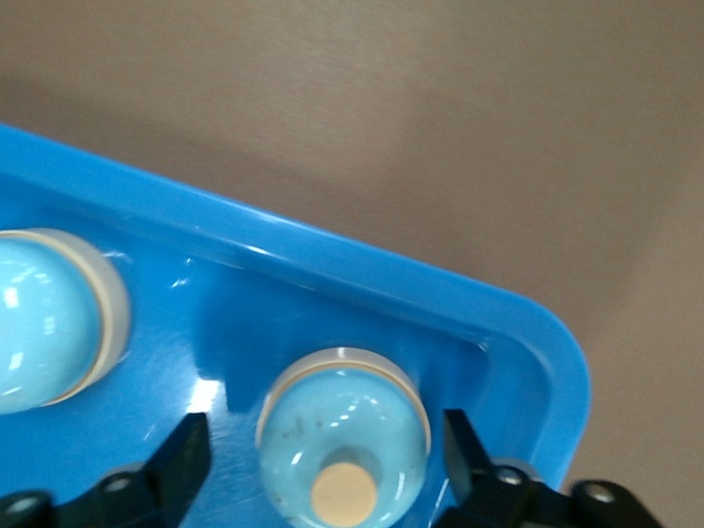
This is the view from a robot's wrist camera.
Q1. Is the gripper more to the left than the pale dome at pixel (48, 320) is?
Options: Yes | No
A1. No

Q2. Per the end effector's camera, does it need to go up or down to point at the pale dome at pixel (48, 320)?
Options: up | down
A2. up

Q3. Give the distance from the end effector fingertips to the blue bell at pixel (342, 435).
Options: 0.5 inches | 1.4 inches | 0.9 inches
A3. 1.4 inches

